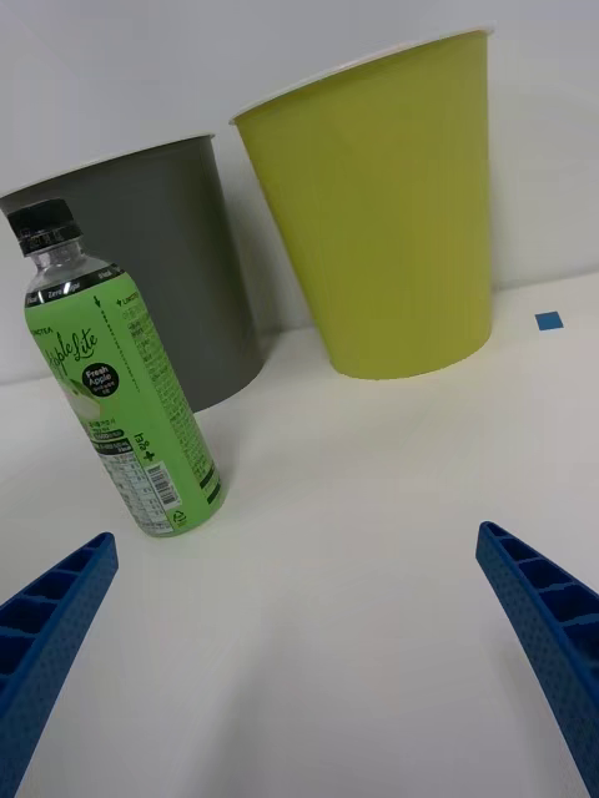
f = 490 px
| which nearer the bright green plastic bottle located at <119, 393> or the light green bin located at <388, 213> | the bright green plastic bottle |
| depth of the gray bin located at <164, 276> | 417 millimeters |
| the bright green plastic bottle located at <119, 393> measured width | 60 millimeters |
